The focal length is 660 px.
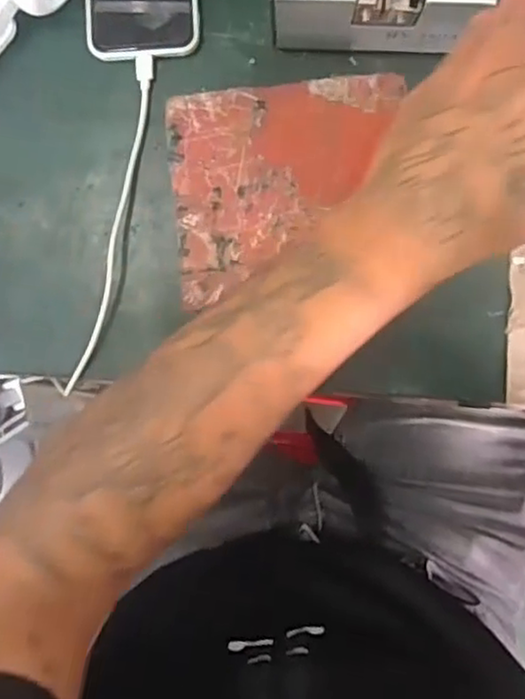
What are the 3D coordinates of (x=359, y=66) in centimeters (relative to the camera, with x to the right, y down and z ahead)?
(6.5, -18.6, 41.2)

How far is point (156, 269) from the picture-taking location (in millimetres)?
427

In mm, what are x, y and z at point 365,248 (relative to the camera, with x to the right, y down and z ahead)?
(46, -45, 291)

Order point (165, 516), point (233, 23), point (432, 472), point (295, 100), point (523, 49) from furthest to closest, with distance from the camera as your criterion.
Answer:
point (432, 472), point (233, 23), point (295, 100), point (165, 516), point (523, 49)

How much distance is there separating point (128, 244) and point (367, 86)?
0.183 metres

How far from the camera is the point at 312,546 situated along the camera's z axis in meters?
0.537

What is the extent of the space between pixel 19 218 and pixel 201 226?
5.22 inches

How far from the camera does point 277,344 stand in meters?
0.298

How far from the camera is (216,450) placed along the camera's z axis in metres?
0.314

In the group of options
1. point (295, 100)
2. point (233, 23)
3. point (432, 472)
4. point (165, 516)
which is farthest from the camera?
point (432, 472)

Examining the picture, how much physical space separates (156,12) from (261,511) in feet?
1.308

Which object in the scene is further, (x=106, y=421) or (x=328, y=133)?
(x=328, y=133)

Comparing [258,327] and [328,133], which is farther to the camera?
[328,133]

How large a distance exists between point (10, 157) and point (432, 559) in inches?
17.61

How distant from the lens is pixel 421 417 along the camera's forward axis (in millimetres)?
586

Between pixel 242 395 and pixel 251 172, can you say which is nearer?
pixel 242 395

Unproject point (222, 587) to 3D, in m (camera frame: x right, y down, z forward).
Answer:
(-0.029, 0.172, 0.527)

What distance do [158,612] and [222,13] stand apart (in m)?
0.426

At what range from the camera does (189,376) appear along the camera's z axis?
1.017ft

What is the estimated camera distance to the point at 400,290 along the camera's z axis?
0.295 m

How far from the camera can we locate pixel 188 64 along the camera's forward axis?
41.7cm

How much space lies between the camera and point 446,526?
57.9cm
